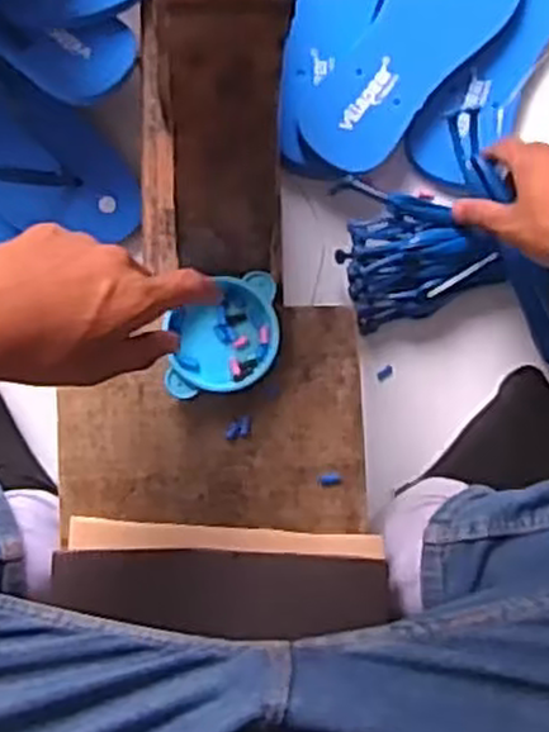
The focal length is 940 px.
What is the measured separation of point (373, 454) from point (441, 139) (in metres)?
0.23

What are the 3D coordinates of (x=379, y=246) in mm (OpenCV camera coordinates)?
(75, -86, 677)

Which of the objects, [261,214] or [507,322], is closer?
[261,214]

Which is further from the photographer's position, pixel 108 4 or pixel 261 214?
pixel 108 4

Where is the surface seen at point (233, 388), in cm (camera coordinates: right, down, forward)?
(-2.6, 1.4, 59.5)

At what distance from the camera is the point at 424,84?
0.68 meters

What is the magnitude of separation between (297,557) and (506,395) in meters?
0.21

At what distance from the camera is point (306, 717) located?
422 millimetres

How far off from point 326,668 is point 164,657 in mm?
77

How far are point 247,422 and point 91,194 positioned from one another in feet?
0.69

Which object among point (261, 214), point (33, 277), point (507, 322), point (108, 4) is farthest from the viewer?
point (507, 322)

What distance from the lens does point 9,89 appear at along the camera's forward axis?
62.6 centimetres

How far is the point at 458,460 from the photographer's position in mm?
666

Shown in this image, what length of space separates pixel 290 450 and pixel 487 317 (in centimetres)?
20.0

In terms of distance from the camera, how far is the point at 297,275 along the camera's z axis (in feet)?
2.30

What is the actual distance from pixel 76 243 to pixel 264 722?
0.792 feet

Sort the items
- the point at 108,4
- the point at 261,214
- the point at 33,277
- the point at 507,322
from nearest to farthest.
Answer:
the point at 33,277 → the point at 261,214 → the point at 108,4 → the point at 507,322

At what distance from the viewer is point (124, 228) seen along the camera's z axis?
2.252 feet

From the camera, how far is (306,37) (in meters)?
0.68

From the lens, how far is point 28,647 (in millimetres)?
424

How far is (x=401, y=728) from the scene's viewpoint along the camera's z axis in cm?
42.1

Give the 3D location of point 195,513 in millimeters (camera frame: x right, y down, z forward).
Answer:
(-50, 93, 596)
